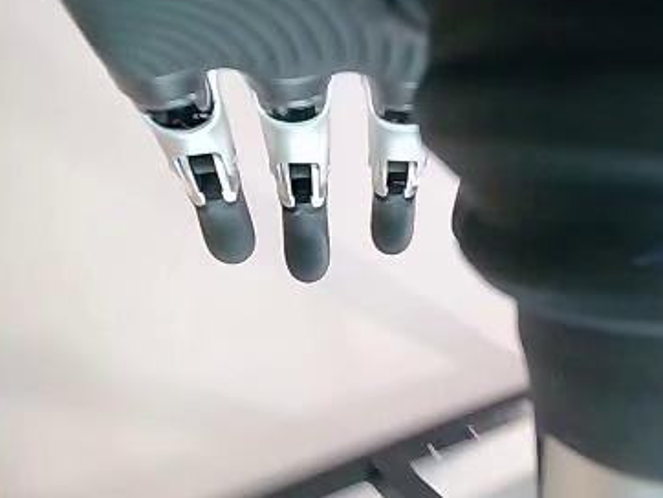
Give me the depth of the spot at (x=317, y=180). Roughly 14.1 centimeters.
Give me the depth of the spot at (x=608, y=266). Roughly 4.6 centimeters.
Give me the depth of the spot at (x=638, y=21). Roughly 4.3 centimeters.
Give me the depth of the spot at (x=319, y=72). Roughly 8.1 centimeters.
Give me the depth of the spot at (x=555, y=475). Roughly 5.8 centimeters.
Give me the depth of the spot at (x=438, y=4). Roughly 5.4 centimeters.
Depth to the spot at (x=554, y=487), please. Roughly 5.8 centimeters.
How far is it from the spot at (x=555, y=475) over to the spot at (x=317, y=180)? Roughly 9.7 centimeters.
